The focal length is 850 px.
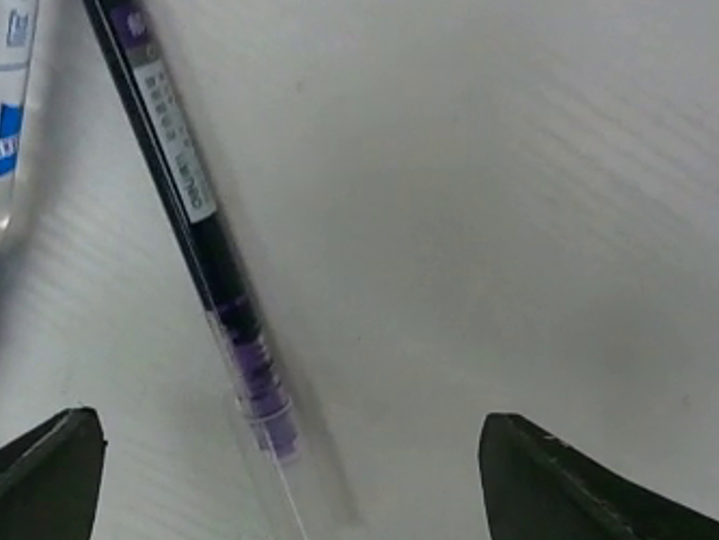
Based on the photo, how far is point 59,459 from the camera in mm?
121

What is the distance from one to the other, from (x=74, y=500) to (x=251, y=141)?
72mm

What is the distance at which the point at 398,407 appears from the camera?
0.182m

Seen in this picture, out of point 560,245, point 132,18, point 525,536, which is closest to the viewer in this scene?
point 525,536

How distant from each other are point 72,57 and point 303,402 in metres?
0.084

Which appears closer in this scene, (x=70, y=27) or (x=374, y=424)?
(x=70, y=27)

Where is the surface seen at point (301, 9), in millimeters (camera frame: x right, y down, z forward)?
(-11, -46, 152)

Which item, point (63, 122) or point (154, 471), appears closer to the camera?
point (63, 122)

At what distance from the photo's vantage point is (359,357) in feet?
0.582

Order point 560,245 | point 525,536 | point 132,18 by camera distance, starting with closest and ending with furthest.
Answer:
point 525,536
point 132,18
point 560,245

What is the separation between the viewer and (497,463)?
13.7cm

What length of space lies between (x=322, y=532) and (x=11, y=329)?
83mm

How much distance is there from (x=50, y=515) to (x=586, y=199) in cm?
11.1

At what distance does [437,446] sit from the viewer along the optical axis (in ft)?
0.608

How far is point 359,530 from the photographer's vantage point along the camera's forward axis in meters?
0.194

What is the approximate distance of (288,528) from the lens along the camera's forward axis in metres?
0.194

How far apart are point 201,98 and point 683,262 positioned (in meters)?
0.098

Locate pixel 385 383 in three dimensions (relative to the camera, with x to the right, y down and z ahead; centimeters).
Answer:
(0.5, 2.4, 18.0)

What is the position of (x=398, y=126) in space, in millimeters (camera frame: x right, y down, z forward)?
(7, -26, 160)

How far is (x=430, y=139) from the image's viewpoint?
0.529ft

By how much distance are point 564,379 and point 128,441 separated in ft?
0.313

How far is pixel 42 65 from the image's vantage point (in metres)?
0.155

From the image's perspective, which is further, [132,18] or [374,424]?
[374,424]
